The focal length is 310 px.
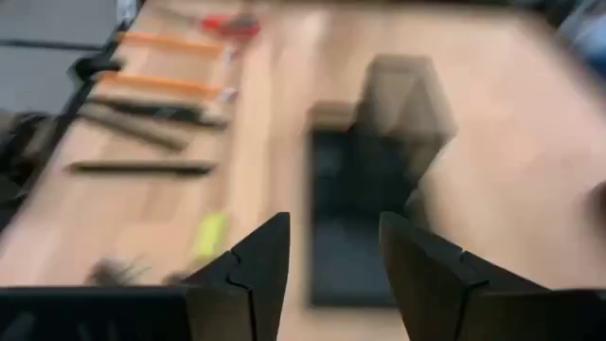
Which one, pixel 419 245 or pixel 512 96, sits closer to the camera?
pixel 419 245

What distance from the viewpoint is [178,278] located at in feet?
0.830

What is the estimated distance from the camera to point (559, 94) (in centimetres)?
45.0

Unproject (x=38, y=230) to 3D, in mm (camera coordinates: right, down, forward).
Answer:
(-231, 51, 265)

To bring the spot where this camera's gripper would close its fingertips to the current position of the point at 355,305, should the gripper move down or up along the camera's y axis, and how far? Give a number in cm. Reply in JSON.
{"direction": "down", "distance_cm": 9.1}

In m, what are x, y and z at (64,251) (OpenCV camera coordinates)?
(-0.202, 0.067, 0.257)

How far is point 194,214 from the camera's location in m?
0.287

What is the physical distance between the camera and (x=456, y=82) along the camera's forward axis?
445mm

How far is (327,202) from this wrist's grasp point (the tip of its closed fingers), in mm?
199

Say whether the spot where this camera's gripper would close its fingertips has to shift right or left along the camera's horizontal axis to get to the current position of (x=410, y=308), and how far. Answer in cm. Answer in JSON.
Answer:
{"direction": "right", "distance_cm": 1.8}

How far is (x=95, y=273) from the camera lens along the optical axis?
0.249 m

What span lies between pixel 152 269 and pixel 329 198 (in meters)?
0.170

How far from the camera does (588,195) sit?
34.2 cm

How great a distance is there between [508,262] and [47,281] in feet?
1.305

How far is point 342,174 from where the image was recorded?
328 millimetres

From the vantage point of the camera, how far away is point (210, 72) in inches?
16.16

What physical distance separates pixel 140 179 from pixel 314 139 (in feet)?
0.614

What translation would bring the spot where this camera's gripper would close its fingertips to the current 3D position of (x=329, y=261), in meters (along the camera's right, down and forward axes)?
(0.011, 0.061, 0.163)

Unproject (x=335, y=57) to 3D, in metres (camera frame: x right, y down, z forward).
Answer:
(0.046, -0.170, 0.456)

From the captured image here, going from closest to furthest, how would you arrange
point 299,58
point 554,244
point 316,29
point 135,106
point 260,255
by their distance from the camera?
point 260,255 → point 554,244 → point 135,106 → point 299,58 → point 316,29

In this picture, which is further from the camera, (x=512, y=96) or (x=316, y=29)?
(x=316, y=29)

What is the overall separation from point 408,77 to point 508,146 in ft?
0.597

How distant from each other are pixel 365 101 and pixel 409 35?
29.0cm

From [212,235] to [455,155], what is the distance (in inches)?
11.15

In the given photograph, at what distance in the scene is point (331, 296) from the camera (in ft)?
0.836

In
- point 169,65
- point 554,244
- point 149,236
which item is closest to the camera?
point 149,236

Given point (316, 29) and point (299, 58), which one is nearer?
point (299, 58)
